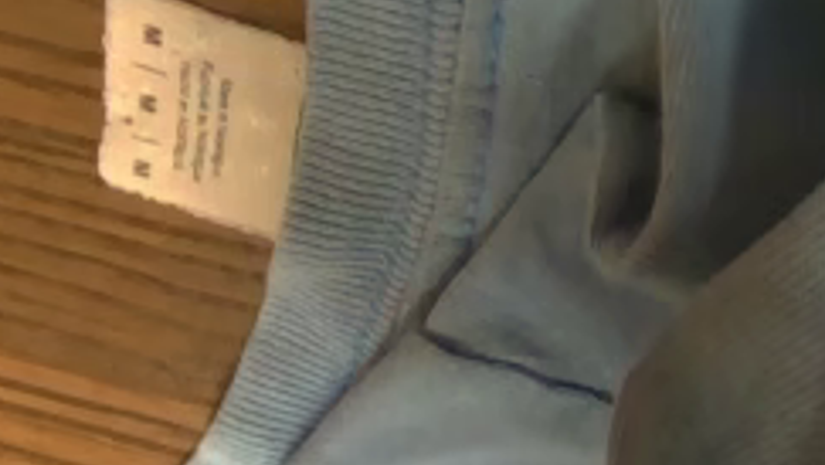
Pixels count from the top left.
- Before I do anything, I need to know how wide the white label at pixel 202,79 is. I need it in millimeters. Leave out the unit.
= 23
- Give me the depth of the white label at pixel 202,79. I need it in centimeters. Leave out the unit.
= 12.6
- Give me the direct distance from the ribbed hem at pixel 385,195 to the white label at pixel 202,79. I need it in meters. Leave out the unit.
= 0.024
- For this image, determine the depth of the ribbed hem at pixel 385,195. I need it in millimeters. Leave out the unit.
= 130
